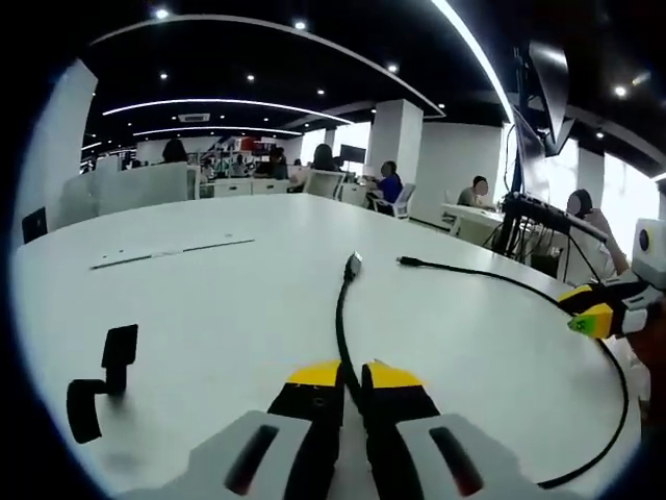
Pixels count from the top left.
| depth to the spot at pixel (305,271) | 25 centimetres |
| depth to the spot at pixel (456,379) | 12 centimetres |
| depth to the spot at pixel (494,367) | 12 centimetres |
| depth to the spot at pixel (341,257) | 30 centimetres |
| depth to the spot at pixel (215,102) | 365 centimetres |
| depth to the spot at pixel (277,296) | 19 centimetres |
